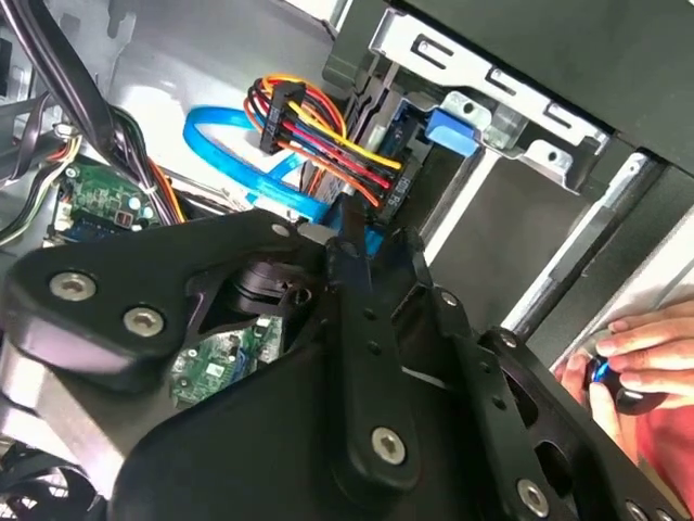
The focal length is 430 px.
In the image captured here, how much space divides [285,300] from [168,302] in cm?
4.0

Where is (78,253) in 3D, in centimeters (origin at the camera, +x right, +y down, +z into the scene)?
(-4.5, -0.1, 7.2)

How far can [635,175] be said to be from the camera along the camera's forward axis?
0.144m

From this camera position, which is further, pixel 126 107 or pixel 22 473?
pixel 22 473

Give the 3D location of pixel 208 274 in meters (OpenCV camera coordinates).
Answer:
(-0.027, 0.003, 0.085)

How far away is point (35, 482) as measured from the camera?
1.045 ft

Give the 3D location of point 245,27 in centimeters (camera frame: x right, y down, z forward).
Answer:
(-6.1, -14.3, 26.4)

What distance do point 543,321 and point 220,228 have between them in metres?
0.126

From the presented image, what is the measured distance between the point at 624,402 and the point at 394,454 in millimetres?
395

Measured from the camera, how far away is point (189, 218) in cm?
24.9

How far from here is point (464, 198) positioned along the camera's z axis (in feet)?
0.519

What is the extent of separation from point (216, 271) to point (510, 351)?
7.7 cm

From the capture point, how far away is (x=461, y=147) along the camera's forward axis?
0.142 metres

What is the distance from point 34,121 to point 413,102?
0.178m

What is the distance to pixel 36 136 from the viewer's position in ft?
0.676

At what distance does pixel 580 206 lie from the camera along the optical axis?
161 millimetres

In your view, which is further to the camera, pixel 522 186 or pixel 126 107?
pixel 126 107

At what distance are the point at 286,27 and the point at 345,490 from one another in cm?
27.3

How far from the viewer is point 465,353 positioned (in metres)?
0.094

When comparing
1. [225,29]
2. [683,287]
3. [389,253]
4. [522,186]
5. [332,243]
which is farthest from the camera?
[683,287]

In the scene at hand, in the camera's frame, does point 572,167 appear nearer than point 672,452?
Yes

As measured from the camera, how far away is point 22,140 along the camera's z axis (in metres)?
0.207

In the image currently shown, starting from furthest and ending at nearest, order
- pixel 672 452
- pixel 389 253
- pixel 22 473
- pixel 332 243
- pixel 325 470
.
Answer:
pixel 672 452 > pixel 22 473 > pixel 389 253 > pixel 332 243 > pixel 325 470
